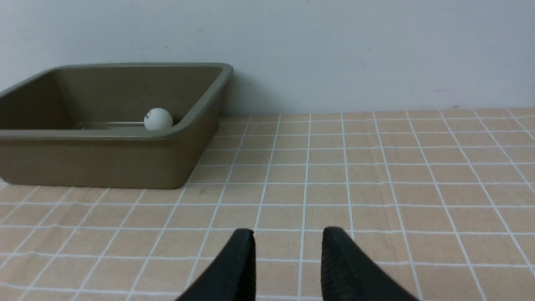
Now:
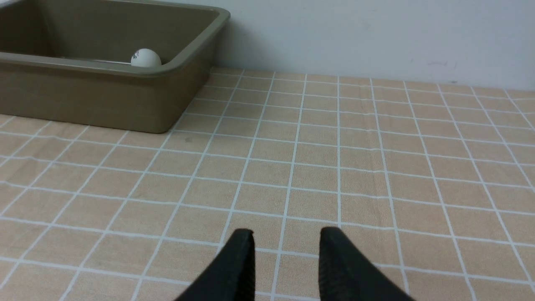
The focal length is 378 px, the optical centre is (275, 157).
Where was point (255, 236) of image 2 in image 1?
[273, 283]
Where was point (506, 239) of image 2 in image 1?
[524, 262]
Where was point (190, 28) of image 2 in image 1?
[196, 84]
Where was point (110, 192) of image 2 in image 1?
[133, 252]
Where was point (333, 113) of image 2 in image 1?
[340, 151]
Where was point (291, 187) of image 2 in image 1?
[304, 229]
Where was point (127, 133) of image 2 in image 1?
[144, 191]
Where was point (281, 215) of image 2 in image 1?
[297, 259]
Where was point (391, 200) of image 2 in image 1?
[404, 234]
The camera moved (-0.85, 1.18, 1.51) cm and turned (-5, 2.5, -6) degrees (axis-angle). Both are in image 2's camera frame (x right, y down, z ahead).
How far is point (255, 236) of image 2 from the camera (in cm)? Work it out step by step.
In image 1: (273, 283)
Lens distortion: small
Corrected for the turn = (273, 283) rotated by (5, -2.5, 6) degrees = (246, 246)
Parallax in y = 246 − 236 = 10 px
Pixels from centre = 246 − 157 = 89 px
Depth = (focal length × move down − pixels from centre × move ahead) / parallax = (378 × 1.18 − 89 × 1.51) / 10 = (446.04 − 134.39) / 10 = 311.65 / 10 = 31.2 cm
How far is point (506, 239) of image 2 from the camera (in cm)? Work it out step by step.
In image 1: (524, 262)
Lens distortion: small
Corrected for the turn = (524, 262) rotated by (5, -2.5, 6) degrees = (486, 248)
Parallax in x = 486 − 506 = -20 px
Pixels from centre = 486 − 275 = 211 px
Depth = (focal length × move right − pixels from centre × move ahead) / parallax = (378 × (-0.85) − 211 × 1.51) / (-20) = (-321.3 − 318.61) / (-20) = -639.91 / (-20) = 32.0 cm
